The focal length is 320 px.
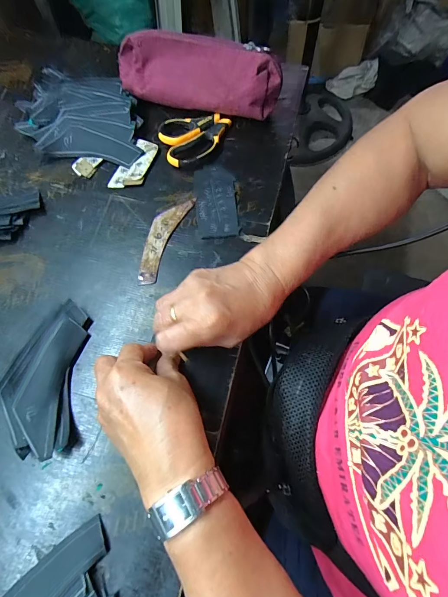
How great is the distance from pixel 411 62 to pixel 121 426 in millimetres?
1833

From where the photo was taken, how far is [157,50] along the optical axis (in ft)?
1.446

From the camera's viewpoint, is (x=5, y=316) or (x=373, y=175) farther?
(x=5, y=316)

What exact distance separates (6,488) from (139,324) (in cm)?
18.7

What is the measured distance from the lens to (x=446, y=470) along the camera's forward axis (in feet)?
0.540

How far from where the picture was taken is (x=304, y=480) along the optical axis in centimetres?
31.4

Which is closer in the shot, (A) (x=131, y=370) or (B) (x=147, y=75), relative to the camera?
(A) (x=131, y=370)

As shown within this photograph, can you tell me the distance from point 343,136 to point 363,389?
1.490 metres

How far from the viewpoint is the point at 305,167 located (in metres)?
1.334

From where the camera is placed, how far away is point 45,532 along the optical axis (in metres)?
0.273

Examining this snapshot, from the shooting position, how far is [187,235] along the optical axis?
1.273 feet

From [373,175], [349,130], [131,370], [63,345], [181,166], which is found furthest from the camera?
[349,130]

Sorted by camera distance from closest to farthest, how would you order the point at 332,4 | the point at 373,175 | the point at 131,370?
the point at 131,370, the point at 373,175, the point at 332,4

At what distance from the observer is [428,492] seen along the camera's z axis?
0.546 feet

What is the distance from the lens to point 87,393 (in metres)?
0.320

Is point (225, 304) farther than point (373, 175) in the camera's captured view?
No

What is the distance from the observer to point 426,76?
1.400 m

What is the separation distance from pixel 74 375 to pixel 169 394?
0.143m

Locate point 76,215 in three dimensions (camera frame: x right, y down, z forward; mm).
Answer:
(-188, -106, 410)

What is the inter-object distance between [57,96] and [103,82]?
7.0cm

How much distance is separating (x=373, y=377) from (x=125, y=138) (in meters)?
0.423

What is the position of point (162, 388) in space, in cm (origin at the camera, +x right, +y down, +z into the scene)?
(-4.7, 6.8, 24.2)

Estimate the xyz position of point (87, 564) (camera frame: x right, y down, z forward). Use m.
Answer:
(-0.110, 0.215, 0.258)
